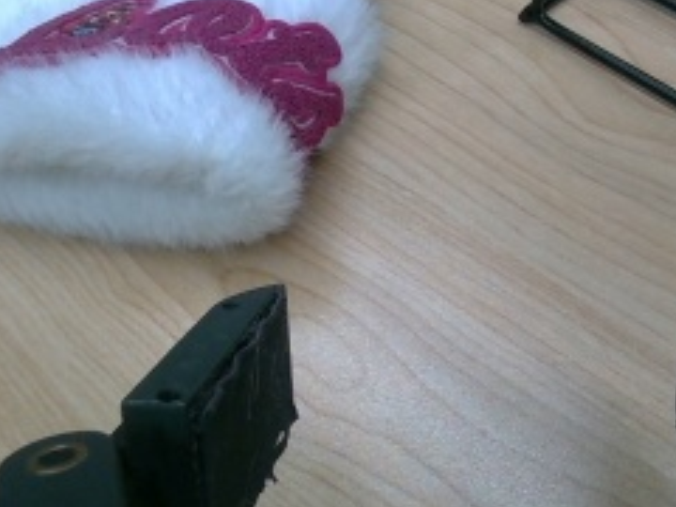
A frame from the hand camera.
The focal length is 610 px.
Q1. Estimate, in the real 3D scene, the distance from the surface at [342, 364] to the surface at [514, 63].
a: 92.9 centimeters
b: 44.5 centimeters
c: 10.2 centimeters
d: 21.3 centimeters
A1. c

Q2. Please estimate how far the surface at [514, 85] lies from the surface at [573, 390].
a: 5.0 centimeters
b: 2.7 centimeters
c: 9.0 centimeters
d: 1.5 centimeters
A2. c

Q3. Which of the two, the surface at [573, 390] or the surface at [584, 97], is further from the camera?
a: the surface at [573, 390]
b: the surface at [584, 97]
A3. b

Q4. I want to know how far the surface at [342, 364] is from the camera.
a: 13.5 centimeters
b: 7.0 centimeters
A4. a

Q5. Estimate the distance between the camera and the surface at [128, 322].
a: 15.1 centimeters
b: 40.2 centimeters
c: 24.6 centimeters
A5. a

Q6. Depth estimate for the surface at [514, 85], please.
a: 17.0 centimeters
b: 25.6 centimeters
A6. a

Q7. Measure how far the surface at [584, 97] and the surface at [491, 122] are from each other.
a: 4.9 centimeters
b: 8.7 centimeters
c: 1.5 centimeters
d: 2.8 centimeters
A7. d

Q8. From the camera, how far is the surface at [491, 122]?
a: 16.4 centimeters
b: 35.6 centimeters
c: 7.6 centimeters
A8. a

